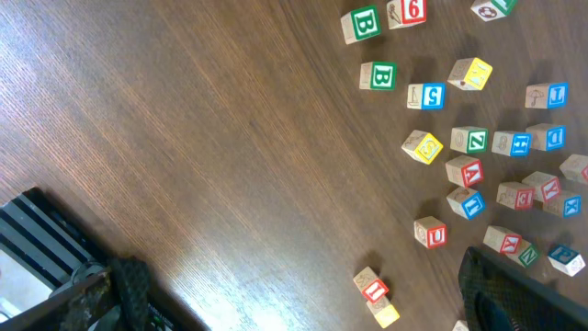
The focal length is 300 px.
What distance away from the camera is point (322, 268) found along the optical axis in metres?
0.42

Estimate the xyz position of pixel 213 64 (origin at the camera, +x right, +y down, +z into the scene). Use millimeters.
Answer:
(-89, -111, 326)

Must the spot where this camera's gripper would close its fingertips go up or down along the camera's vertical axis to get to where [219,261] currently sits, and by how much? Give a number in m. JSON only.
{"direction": "down", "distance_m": 0.088}

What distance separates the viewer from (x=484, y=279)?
7.8 cm

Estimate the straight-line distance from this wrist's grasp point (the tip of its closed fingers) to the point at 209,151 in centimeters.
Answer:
27.5

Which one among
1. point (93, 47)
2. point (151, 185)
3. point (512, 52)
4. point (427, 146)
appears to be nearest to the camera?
point (93, 47)

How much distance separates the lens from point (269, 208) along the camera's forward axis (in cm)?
38.0

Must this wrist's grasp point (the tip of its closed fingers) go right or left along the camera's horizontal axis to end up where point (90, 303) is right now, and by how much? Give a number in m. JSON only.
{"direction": "left", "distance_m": 0.047}

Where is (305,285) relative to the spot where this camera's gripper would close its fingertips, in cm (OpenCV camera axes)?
(1.6, 13.3, 32.3)

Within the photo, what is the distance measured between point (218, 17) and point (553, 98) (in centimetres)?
43.7

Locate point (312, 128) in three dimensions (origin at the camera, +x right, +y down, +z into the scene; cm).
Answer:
(2.2, -4.7, 36.6)

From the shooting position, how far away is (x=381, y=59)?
363 millimetres

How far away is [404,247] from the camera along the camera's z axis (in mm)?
438

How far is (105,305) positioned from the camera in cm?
7.2

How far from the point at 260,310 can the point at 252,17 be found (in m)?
0.37

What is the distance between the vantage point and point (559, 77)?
1.381 ft

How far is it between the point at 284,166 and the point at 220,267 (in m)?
0.15

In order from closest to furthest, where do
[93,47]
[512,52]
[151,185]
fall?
1. [93,47]
2. [151,185]
3. [512,52]

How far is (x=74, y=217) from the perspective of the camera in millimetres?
334

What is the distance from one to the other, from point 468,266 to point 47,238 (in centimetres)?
39.2

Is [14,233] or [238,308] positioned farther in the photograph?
[238,308]

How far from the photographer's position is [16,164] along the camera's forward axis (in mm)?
310

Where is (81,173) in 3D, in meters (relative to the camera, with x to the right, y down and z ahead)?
(-0.234, 0.007, 0.324)

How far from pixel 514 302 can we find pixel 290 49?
0.32 m

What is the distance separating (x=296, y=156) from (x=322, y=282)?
0.618 ft

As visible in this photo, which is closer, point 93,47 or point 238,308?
point 93,47

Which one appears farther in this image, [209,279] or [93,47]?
[209,279]
